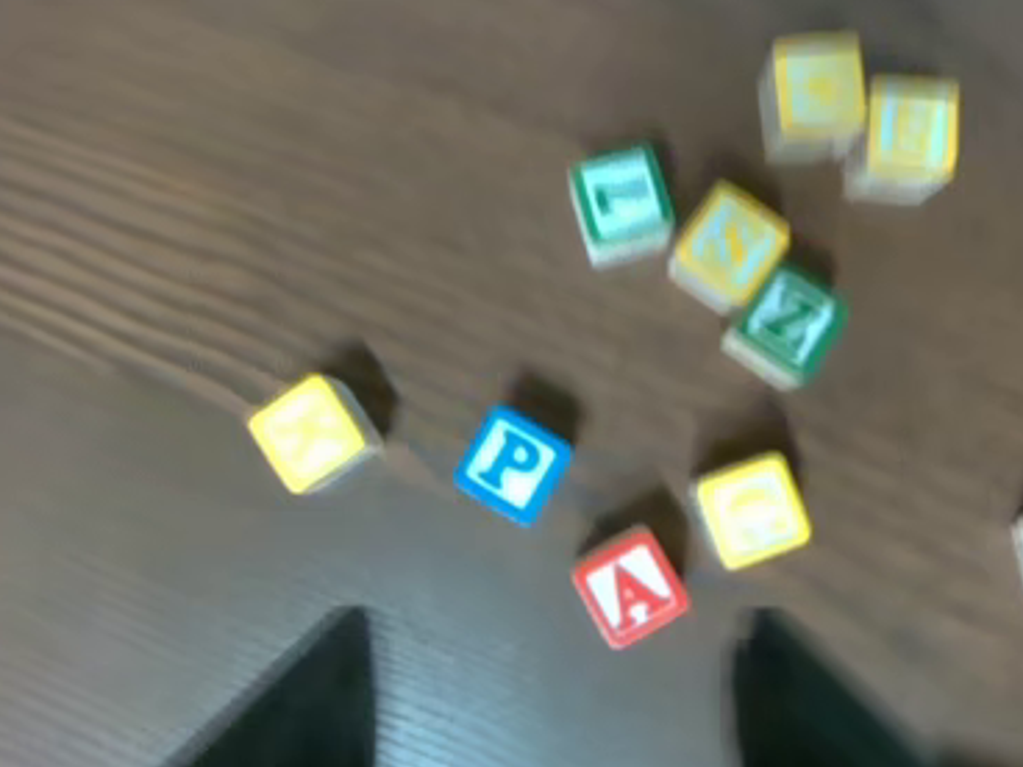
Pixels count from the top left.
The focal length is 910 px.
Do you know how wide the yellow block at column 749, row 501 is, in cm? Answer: 3.3
